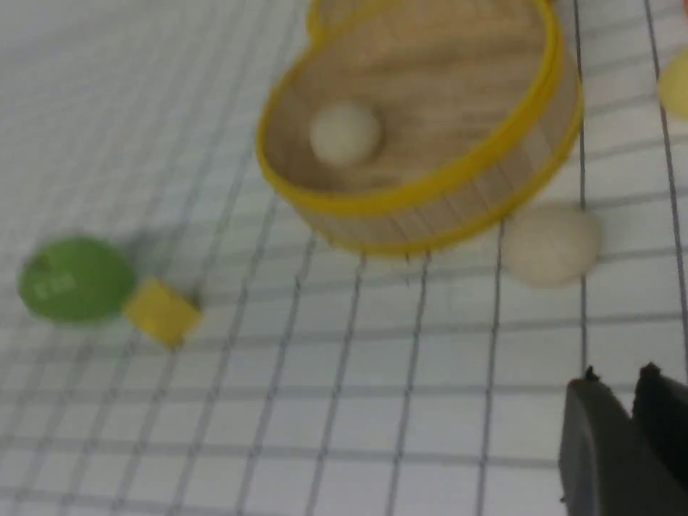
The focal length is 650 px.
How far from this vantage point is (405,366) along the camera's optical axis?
38.6 centimetres

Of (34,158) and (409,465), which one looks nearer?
(409,465)

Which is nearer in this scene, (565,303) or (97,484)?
(565,303)

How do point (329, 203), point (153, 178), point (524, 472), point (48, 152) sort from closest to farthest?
point (524, 472), point (329, 203), point (153, 178), point (48, 152)

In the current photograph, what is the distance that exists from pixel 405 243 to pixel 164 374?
0.218m

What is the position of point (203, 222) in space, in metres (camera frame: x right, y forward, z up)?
(-0.123, 0.572, 0.031)

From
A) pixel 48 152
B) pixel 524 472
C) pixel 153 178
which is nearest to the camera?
pixel 524 472

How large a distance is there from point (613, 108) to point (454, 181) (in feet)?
0.412

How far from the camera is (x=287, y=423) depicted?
410 mm

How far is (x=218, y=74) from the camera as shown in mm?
697

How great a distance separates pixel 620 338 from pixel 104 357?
15.97 inches

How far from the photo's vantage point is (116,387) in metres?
0.517

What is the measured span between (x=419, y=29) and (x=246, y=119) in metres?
0.200

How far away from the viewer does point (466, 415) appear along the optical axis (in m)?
0.351

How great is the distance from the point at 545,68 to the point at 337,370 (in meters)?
0.217

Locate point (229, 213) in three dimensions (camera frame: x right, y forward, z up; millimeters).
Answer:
(-97, 558, 38)

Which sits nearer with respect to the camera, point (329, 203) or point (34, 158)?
point (329, 203)

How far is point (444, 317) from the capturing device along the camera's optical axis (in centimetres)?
38.9

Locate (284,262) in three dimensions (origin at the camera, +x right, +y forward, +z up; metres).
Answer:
(-0.045, 0.488, -0.004)

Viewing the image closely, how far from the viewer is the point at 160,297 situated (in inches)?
18.97

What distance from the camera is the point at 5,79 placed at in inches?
41.05

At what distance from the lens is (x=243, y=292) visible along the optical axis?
496 millimetres

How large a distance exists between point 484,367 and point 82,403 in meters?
0.339
